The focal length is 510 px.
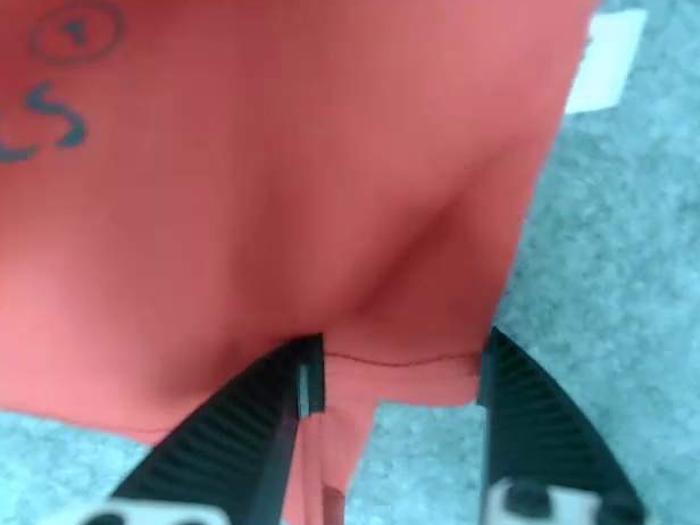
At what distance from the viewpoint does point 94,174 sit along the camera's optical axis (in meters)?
0.111

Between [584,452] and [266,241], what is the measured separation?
0.247 ft

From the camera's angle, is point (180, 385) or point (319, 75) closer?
point (319, 75)

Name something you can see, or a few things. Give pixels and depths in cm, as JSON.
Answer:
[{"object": "white tag", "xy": [605, 61], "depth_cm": 10.8}, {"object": "hem", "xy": [417, 382], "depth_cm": 12.5}]

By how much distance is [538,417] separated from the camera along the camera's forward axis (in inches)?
3.82

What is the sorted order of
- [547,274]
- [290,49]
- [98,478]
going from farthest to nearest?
[98,478] > [547,274] > [290,49]

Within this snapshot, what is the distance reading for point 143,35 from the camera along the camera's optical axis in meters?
0.101

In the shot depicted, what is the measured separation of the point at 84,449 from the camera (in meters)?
0.146

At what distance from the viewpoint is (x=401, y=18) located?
0.326ft

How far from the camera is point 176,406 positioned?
0.130 m

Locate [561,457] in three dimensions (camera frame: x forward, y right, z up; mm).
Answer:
(87, 36, -33)

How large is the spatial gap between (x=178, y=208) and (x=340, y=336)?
48mm

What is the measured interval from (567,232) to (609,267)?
14 mm

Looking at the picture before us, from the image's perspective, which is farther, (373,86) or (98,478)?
(98,478)

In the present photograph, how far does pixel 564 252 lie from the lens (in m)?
0.120

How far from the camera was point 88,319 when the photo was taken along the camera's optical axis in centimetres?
12.2

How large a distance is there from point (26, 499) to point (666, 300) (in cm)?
18.5

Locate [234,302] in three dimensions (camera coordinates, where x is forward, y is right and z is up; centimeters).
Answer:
(12.1, -2.7, -1.0)
